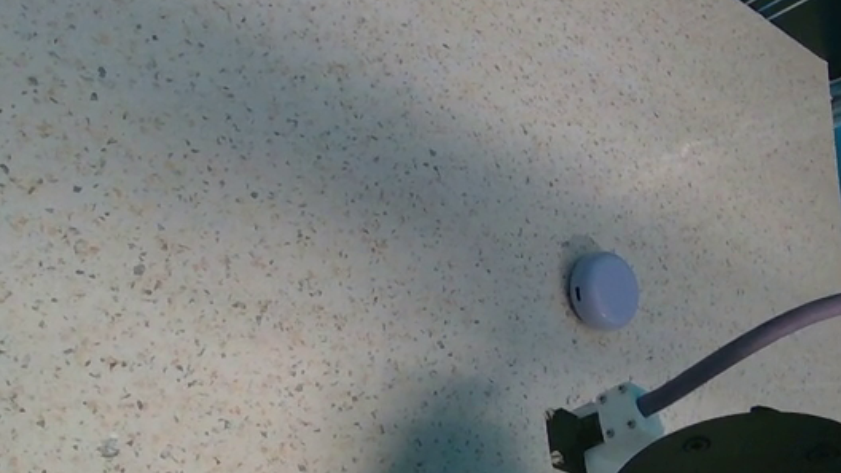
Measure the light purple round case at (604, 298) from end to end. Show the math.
Actual span ≈ 4.7 cm
Opposite edges: (595, 252), (610, 329)
Span in the image = sqrt((610 - 595)^2 + (329 - 252)^2) = 78 px
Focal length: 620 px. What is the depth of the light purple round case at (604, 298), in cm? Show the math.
Depth = focal length * actual span / span in the image = 620 * 4.7 / 78 = 37.4 cm
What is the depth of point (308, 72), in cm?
30.8
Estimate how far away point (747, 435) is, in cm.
14.4
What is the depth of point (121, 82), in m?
0.259
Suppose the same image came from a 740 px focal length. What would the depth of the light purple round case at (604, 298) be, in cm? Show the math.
Depth = focal length * actual span / span in the image = 740 * 4.7 / 78 = 44.6 cm
